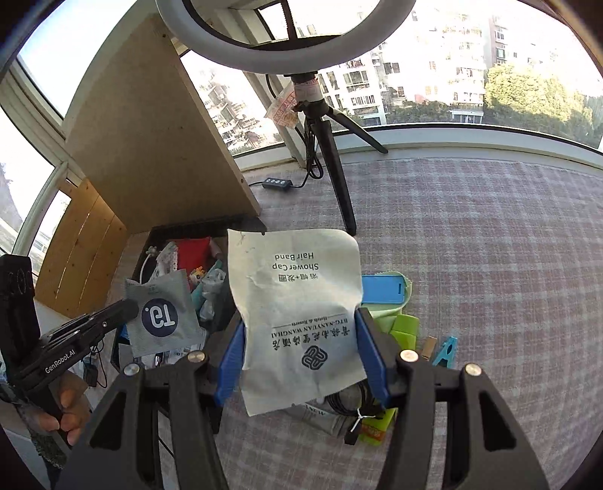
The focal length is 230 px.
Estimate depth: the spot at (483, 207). 25.9cm
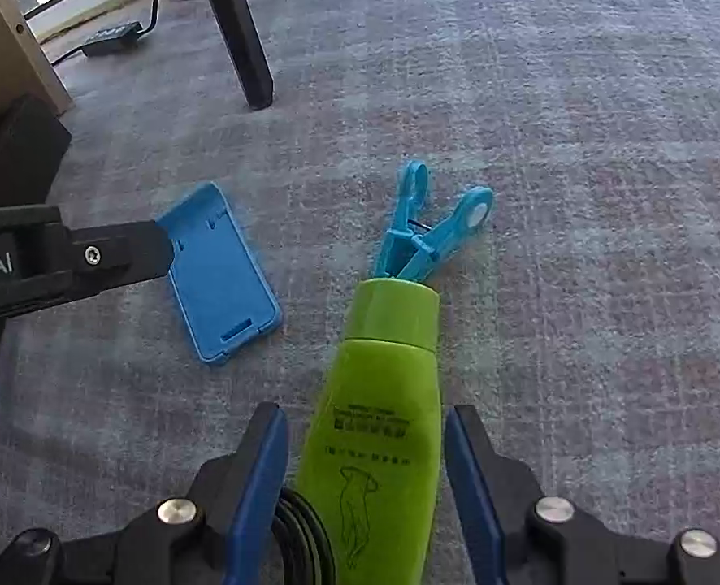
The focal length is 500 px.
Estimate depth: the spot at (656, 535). 11.9cm
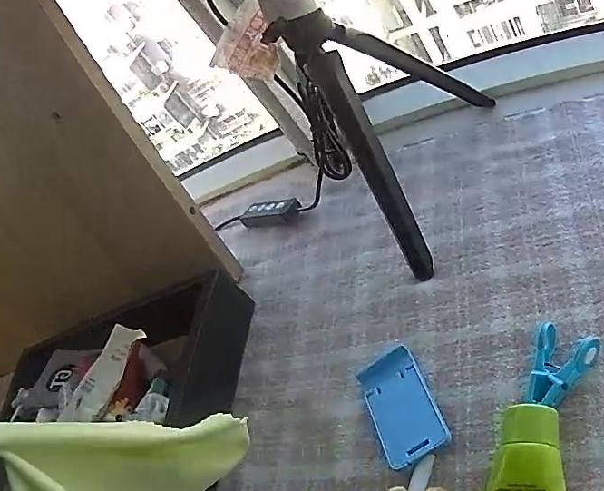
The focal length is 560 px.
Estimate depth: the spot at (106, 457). 14.4cm
